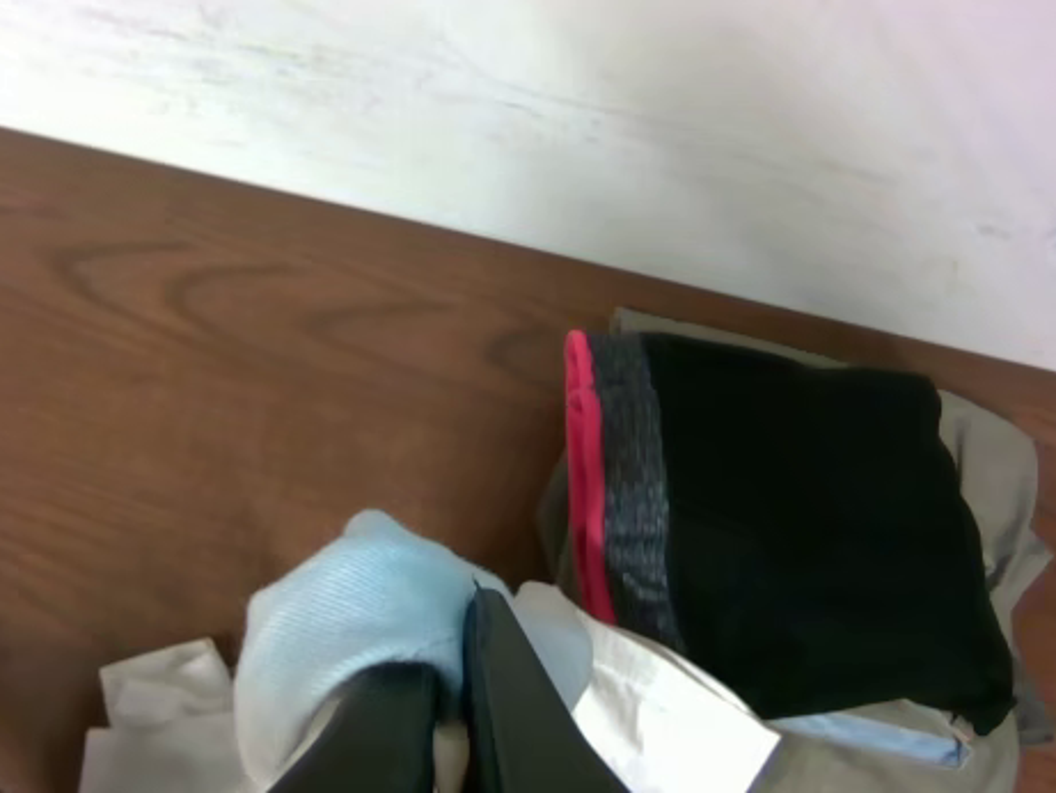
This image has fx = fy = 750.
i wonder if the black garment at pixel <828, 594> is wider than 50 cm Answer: no
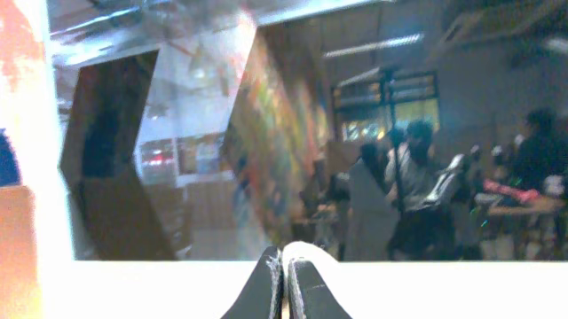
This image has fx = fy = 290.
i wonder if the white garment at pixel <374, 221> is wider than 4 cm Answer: yes
